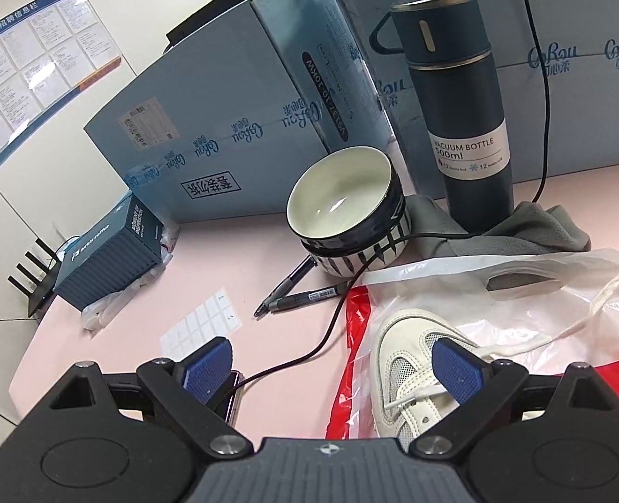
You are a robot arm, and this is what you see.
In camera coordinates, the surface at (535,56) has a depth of 9.1 in.
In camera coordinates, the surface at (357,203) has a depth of 14.3 in.
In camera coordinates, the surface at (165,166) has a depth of 21.5 in.
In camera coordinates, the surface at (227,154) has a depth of 18.3 in.
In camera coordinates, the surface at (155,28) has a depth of 82.0 in.
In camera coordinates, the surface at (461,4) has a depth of 6.6 in.
